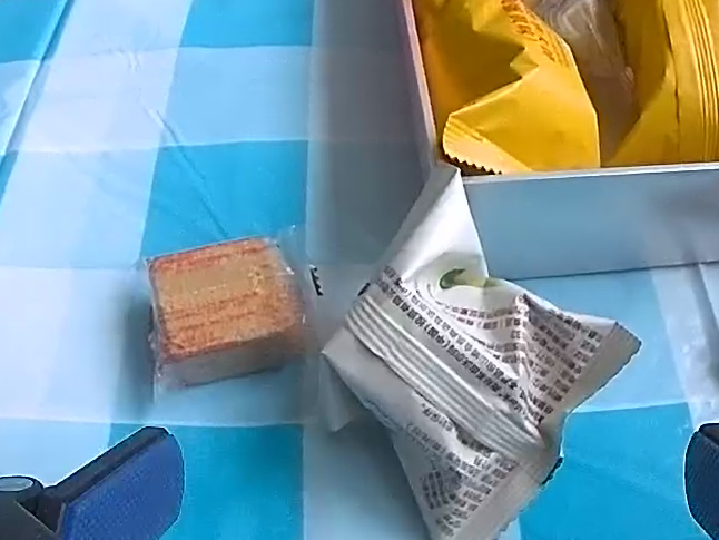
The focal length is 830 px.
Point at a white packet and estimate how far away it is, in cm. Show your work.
Location: (468, 369)
Opposite edges: (359, 289), (557, 469)
Apparent span = √((557 - 359)² + (469 - 289)²) = 268 px
Real span ≈ 6.6 cm
Distance = focal length × real span / apparent span = 830 × 6.6 / 268 = 20.4 cm
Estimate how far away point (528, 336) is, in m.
0.201
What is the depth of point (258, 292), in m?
0.229
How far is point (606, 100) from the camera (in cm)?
27.7
